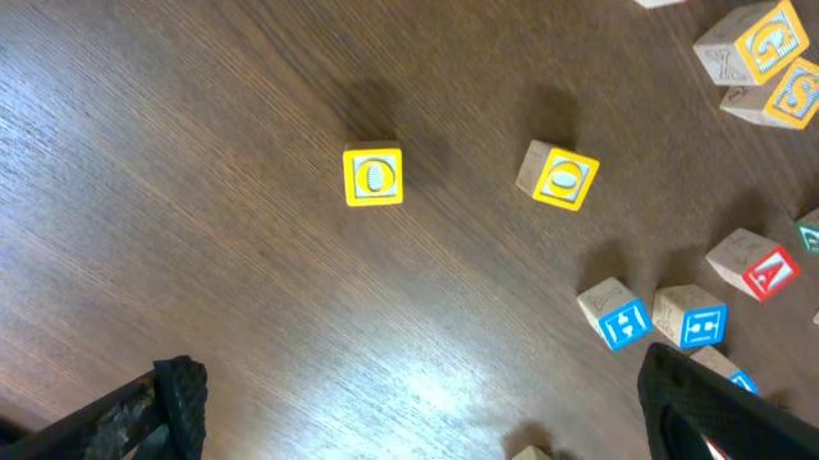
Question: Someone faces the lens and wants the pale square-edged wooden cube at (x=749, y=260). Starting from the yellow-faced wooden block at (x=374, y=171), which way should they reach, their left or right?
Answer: left

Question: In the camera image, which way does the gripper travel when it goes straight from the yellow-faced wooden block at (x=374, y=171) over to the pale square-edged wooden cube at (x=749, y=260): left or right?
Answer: right

